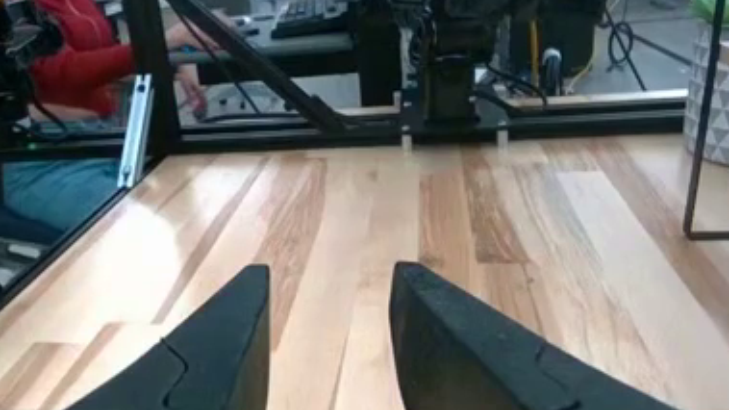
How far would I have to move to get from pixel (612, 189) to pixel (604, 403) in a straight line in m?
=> 0.626
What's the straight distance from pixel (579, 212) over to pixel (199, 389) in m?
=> 0.586
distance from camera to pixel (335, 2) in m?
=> 1.430
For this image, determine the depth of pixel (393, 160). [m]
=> 0.773
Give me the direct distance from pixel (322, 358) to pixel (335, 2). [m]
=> 1.150
